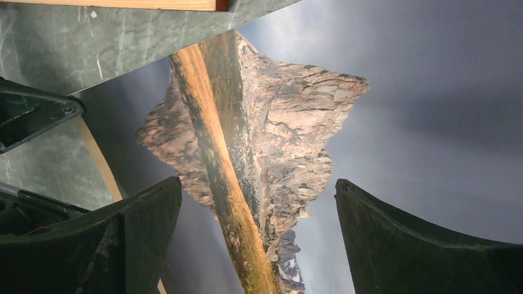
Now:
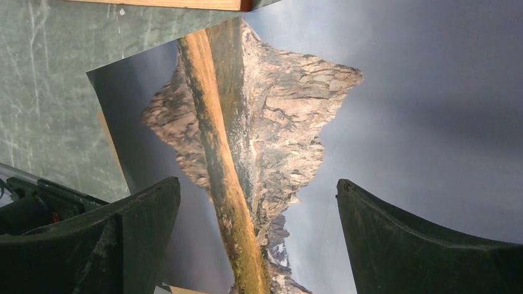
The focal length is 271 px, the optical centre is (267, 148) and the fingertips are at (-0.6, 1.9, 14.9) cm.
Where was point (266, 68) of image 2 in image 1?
[265, 81]
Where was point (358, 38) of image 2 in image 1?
[362, 45]
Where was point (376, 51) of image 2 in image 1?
[381, 59]
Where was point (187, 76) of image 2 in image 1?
[182, 93]
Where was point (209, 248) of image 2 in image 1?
[218, 269]
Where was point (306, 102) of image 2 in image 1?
[310, 114]
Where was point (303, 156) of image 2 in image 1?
[311, 170]
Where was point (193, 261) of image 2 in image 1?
[201, 280]
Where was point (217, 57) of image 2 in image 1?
[212, 72]
